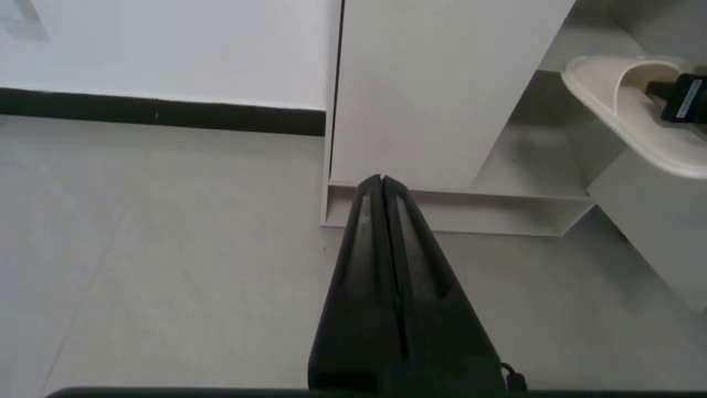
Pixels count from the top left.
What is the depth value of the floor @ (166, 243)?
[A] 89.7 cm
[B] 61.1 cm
B

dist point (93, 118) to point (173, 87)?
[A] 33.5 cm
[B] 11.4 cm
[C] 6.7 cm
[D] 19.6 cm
D

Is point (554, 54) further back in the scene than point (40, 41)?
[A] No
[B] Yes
A

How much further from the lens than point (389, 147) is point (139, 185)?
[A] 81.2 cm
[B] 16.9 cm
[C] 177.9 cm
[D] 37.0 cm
B

